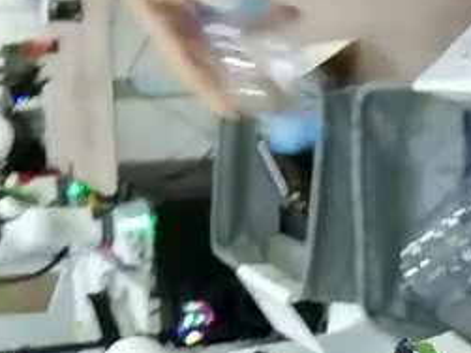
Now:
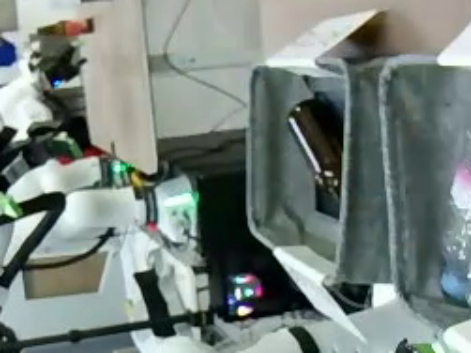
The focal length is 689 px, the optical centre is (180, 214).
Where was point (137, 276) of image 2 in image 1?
[91, 297]
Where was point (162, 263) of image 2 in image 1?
[115, 285]
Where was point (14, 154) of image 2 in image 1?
moved
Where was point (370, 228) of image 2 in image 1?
[337, 246]
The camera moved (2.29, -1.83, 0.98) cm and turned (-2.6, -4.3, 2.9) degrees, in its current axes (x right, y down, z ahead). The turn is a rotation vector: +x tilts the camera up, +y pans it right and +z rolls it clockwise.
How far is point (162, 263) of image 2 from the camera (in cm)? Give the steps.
Match in image 1: (115, 285)
Lens distortion: small
With the camera's turn undone = (115, 285) rotated by (2.6, 4.3, -2.9) degrees = (170, 255)
Parallax in x = 170 - 162 = 8 px, too small to triangulate
Depth ~ 205.8 cm
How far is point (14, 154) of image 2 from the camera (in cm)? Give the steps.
Match in image 1: it moved, so can't triangulate
Depth ~ 74.1 cm
